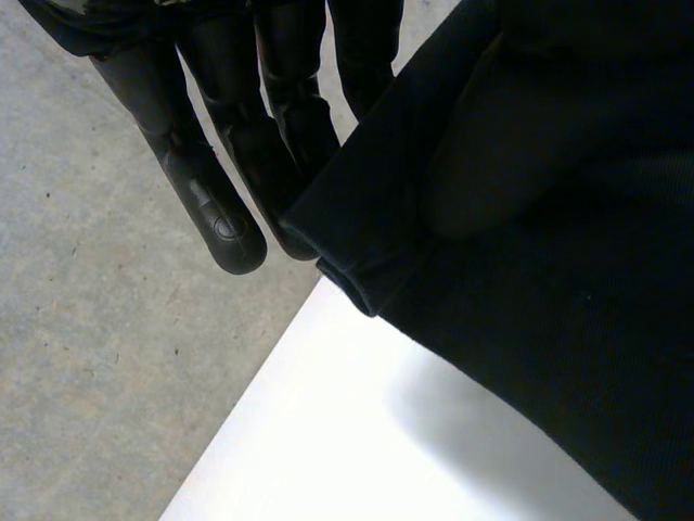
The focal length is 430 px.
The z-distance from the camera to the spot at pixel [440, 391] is 22.3 cm.
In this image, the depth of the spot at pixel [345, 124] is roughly 60.0 cm.
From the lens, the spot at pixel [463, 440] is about 19.0 cm away.
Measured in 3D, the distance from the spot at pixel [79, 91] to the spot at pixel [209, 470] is 45.5 cm.
